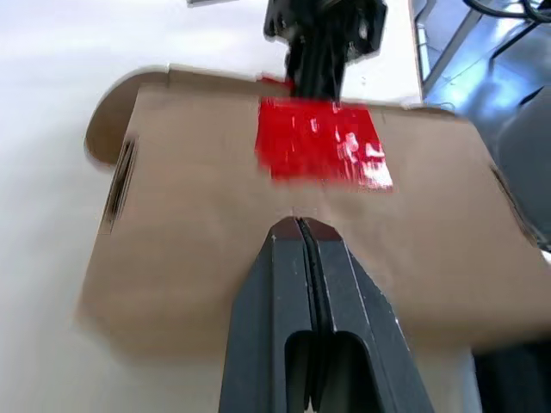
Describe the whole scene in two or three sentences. A brown cardboard box sits on a white surface, with a dark gripper pointing at it from the bottom of the view. Another black gripper or tool reaches in from the top, next to a shiny red piece on the cardboard. A grey floor and some dark cables or legs can be seen in the top right.
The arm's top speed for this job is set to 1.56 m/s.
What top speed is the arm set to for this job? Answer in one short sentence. The arm's top speed is set to 1.56 m/s.
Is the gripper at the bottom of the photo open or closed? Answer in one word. Closed
Hey, which is nearer the camera, the spot at pixel (237, 146) or the spot at pixel (114, 239)? Tell me briefly. Going with the spot at pixel (114, 239).
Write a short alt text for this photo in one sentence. A dark gripper faces a brown cardboard box with a shiny red piece on it, while another black tool reaches in from above.
